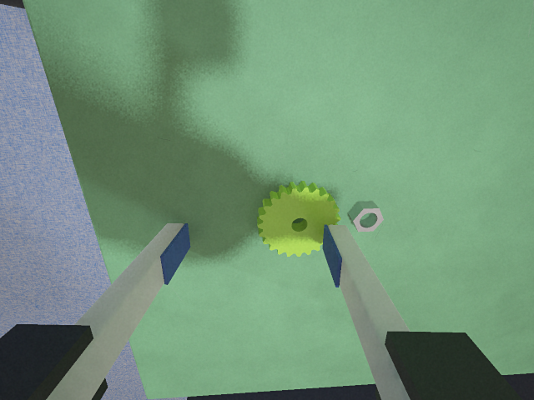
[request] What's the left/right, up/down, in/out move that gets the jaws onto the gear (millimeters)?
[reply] 20 mm to the right, 17 mm up, 2 mm back
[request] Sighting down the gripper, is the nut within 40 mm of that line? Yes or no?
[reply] No
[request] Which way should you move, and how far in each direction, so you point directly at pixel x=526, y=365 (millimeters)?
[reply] 279 mm to the right, 188 mm down
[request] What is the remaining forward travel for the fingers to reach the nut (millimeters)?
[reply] 11 mm
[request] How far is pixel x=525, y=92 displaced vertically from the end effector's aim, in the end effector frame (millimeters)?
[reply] 77 mm up
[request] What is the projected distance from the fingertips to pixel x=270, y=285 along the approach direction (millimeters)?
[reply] 17 mm
